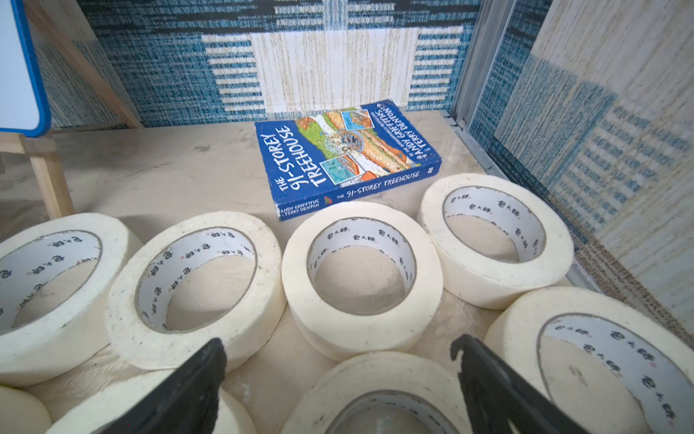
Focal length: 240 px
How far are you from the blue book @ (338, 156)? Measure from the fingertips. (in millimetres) Distance is 223 millimetres.
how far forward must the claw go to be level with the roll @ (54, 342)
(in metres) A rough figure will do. Approximately 0.04 metres.
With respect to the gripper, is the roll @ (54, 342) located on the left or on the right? Left!
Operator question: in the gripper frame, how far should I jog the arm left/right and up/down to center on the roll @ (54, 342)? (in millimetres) Shift 177 millimetres left and 43 millimetres down.
